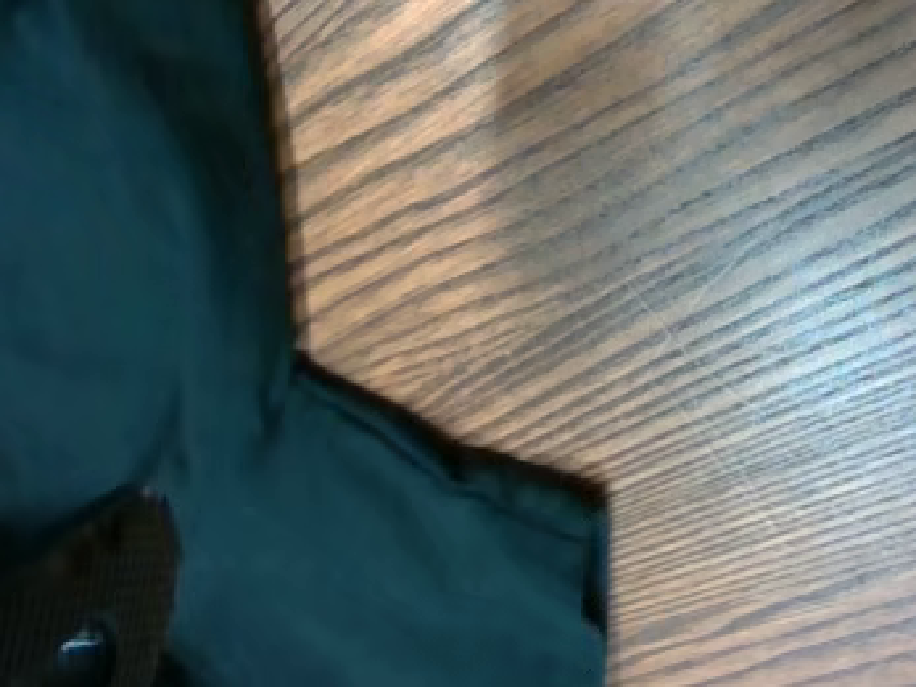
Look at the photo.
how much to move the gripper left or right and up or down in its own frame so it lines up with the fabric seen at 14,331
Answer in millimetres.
Move the gripper 138 millimetres to the left and 41 millimetres down.

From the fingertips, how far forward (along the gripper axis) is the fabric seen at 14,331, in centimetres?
10.6 centimetres from the fingertips.

